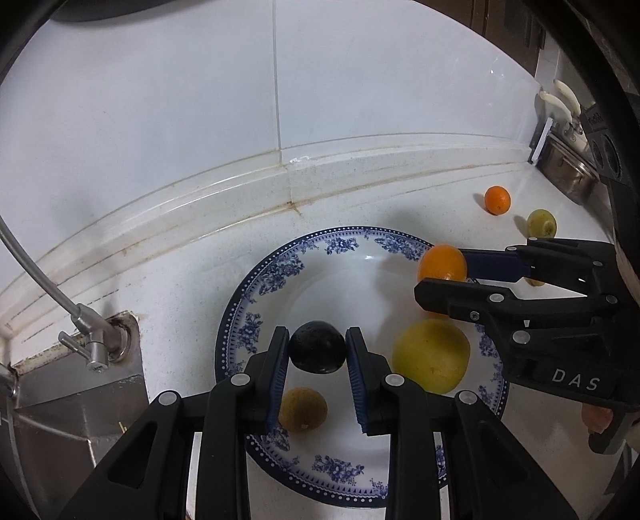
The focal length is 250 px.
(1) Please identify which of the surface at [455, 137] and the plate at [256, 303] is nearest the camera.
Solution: The plate at [256, 303] sits closer.
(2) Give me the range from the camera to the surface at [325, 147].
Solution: That's 23.7 centimetres.
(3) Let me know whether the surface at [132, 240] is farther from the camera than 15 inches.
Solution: No.
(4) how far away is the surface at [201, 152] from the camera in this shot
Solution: Looks like 18.1 centimetres.
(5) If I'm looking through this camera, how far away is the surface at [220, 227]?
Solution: The depth is 23.6 centimetres.
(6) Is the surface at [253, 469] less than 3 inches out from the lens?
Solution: No.
